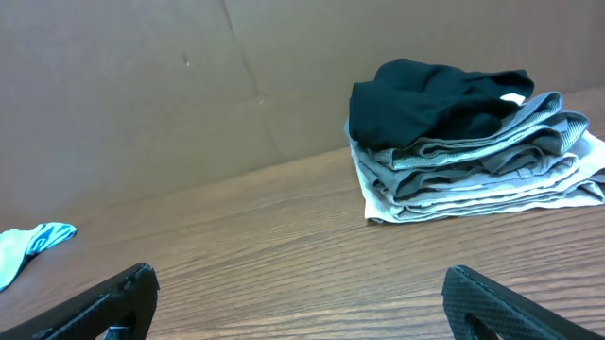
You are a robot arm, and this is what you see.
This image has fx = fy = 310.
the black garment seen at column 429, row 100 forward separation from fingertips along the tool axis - 28.3 centimeters.
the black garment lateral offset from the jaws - 14.8 centimeters right.
